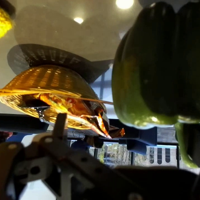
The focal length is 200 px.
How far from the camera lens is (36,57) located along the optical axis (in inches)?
12.38

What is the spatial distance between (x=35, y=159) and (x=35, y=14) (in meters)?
0.177

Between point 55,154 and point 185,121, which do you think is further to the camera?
point 185,121

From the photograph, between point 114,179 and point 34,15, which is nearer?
point 114,179

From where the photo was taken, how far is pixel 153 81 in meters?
0.125

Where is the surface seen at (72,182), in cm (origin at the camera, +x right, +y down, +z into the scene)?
(-1.3, 4.0, 9.7)

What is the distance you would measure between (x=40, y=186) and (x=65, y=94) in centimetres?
584.4

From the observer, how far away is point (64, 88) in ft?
0.942

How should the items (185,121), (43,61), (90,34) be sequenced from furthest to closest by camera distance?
(43,61) → (90,34) → (185,121)

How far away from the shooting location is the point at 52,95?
31.7 centimetres

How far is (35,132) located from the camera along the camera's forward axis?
2193 mm

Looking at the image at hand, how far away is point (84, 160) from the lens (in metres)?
0.091

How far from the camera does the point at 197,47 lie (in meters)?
0.122

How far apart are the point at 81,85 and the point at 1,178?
0.796 ft

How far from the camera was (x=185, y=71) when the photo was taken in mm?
123

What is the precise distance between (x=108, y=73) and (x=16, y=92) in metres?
0.154

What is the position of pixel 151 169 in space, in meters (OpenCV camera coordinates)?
(0.024, 0.032, 0.097)

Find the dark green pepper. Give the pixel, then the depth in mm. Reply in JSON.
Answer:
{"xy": [177, 63], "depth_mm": 126}
